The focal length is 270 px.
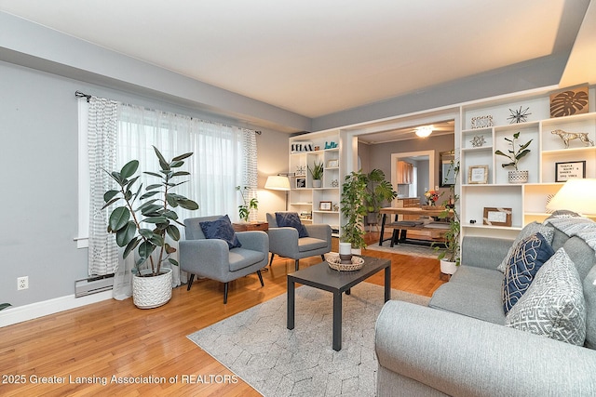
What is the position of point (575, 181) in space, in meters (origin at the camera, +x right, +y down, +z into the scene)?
(2.10, -0.13, 2.03)

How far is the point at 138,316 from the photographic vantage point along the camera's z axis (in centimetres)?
244

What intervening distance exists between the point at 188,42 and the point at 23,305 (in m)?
2.83

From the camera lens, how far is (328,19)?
7.34 feet

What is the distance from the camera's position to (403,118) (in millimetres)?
3990

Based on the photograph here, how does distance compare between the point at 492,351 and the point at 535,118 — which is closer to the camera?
the point at 492,351

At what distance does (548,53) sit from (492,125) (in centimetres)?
82

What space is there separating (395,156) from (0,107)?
6.97m

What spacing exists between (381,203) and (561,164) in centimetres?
422

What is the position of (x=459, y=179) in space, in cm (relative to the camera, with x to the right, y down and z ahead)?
(212, -24, 354)

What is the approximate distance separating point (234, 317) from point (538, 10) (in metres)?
3.54

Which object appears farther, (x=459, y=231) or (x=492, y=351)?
(x=459, y=231)

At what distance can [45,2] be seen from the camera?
6.57ft

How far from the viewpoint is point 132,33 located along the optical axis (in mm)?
2416

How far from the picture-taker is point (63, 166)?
264 cm

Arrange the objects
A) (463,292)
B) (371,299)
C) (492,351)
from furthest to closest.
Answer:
(371,299)
(463,292)
(492,351)

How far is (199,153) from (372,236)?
15.1 ft

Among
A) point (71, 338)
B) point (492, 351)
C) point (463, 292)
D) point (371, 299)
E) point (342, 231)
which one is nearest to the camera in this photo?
point (492, 351)

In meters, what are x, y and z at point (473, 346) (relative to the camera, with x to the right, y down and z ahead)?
(0.52, 0.44, 0.80)

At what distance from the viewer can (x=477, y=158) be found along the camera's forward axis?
348 centimetres

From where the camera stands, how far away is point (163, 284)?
2.64 metres

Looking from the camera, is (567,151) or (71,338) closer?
(71,338)

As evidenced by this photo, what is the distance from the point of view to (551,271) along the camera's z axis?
1.07m
